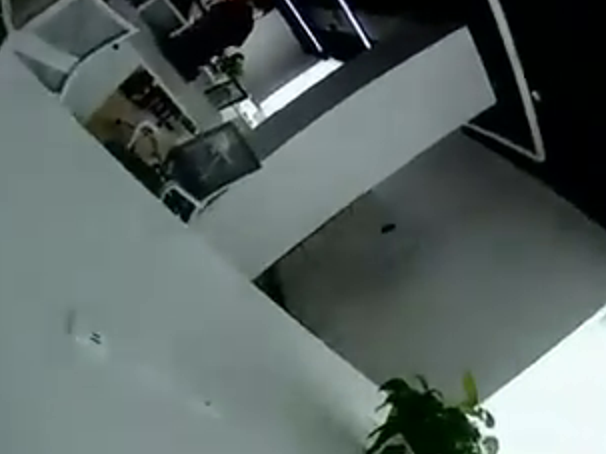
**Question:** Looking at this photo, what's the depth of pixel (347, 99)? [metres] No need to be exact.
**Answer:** About 2.80 metres.

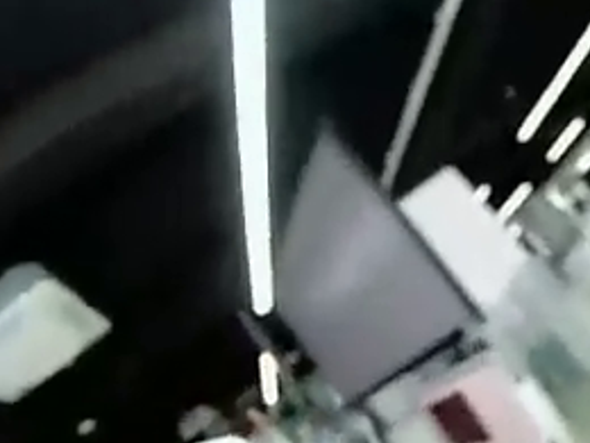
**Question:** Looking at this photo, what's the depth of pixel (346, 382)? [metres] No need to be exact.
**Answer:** About 1.02 metres.

